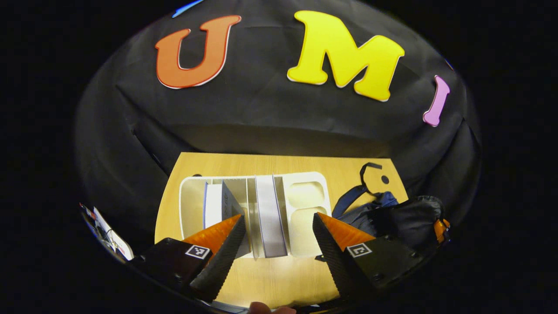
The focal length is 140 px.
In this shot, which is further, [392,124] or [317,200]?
[392,124]

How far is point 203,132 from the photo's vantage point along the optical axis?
457mm

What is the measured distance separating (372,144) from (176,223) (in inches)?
31.43

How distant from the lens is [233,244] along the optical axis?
9.8cm

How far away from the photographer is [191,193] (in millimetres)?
268

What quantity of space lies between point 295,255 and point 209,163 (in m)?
0.426

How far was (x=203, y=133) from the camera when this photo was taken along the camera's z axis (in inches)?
18.10

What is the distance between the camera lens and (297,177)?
26.8cm

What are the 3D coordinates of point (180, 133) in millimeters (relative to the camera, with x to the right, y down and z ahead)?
(-400, -115, 451)

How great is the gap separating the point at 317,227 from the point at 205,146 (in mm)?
518

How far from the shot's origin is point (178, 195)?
0.356 m

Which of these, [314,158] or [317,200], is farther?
[314,158]

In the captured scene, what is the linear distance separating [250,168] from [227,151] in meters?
0.145

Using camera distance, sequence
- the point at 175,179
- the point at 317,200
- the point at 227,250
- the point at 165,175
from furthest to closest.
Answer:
1. the point at 165,175
2. the point at 175,179
3. the point at 317,200
4. the point at 227,250

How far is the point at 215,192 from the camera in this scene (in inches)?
7.14

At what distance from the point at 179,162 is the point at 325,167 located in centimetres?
56.5

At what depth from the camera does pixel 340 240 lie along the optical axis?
84mm

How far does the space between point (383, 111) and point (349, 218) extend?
1.423 ft

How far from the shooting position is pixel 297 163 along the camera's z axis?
48.5 cm

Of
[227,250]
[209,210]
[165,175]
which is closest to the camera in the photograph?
[227,250]

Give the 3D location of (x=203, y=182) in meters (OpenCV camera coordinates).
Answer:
(-0.160, 0.057, 0.259)

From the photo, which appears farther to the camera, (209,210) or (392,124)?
(392,124)

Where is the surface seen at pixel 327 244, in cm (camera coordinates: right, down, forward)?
(4.2, 8.4, 9.2)
